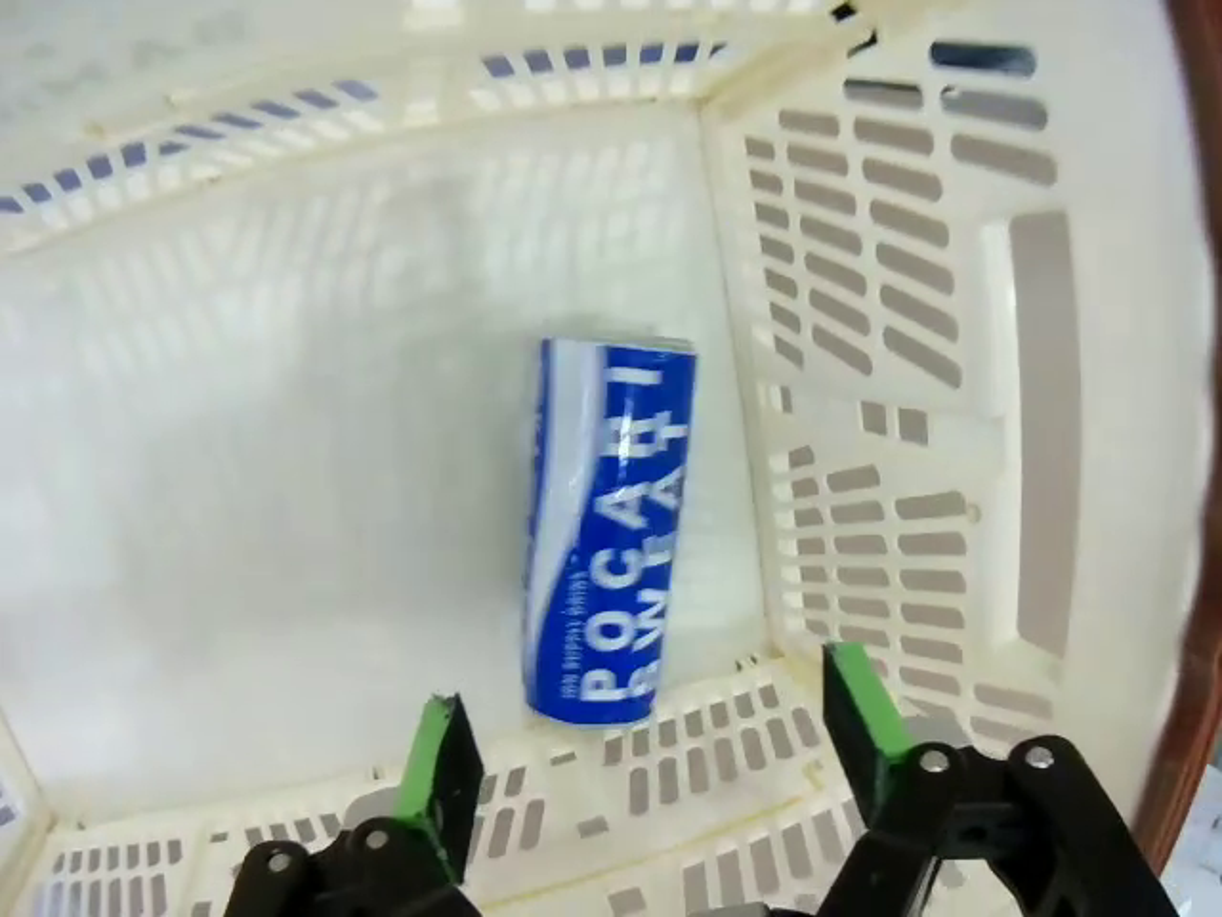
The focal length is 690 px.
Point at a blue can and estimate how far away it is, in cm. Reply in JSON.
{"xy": [613, 400], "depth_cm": 20.6}
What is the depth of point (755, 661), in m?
0.29
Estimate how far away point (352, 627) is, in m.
0.25
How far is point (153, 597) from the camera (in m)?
0.22
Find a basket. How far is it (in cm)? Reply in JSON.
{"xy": [298, 237], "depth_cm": 20.9}
